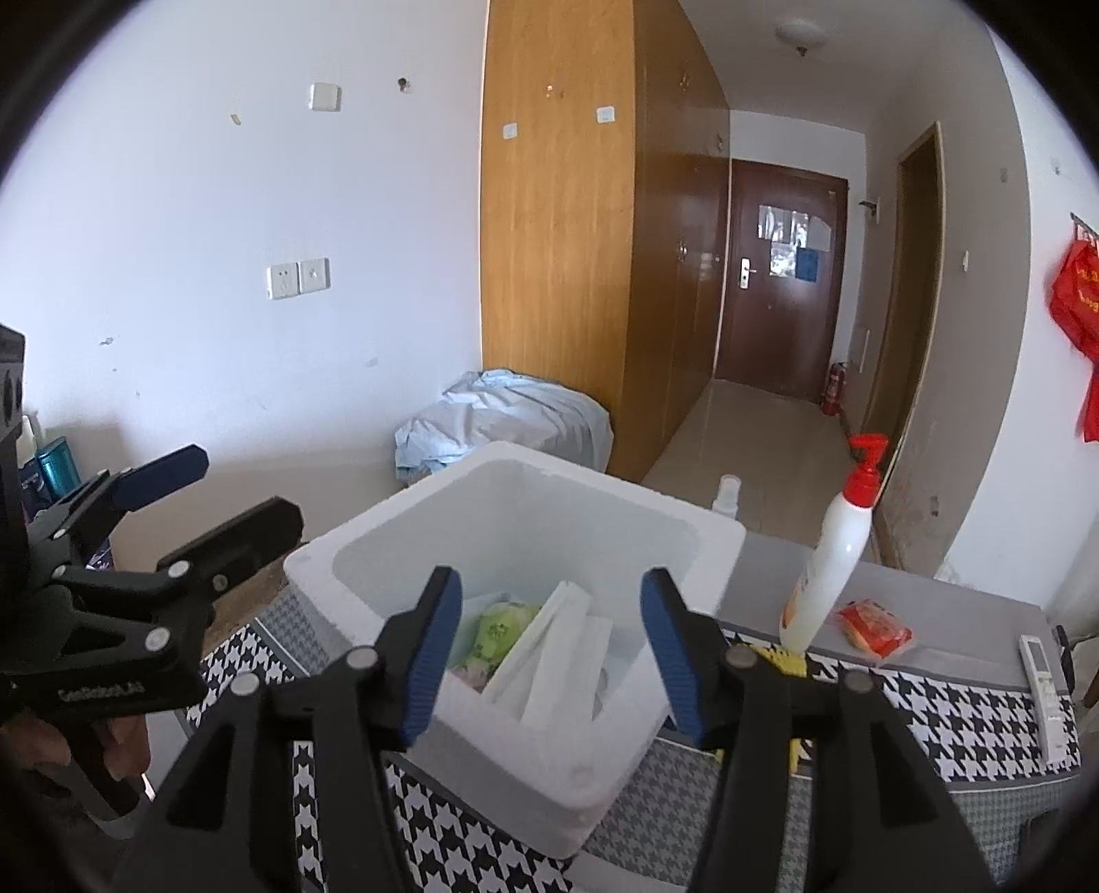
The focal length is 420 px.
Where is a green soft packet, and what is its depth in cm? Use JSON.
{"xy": [499, 629], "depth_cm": 25.1}
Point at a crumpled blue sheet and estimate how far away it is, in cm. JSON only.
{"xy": [502, 426], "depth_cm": 128.2}
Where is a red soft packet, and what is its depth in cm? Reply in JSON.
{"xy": [876, 627], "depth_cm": 28.9}
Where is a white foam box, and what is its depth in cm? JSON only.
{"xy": [523, 749], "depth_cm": 10.9}
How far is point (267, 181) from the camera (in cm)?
66.3
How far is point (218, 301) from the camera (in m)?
0.69
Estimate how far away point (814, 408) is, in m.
3.08
